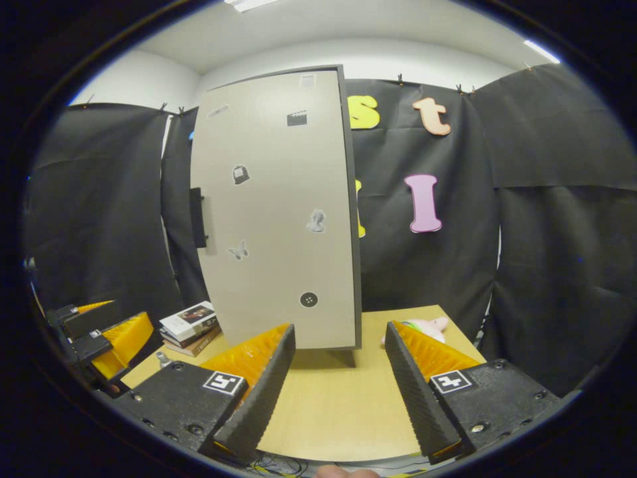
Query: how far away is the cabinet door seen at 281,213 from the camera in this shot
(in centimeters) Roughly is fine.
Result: 43 centimeters
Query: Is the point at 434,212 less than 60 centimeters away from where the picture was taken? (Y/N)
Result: N
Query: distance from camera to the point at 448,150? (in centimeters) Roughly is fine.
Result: 86 centimeters
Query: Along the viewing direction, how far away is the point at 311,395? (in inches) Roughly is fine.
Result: 17 inches
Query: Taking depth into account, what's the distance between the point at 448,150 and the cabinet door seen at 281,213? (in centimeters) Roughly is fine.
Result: 96 centimeters
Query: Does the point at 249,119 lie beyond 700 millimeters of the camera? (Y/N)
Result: N
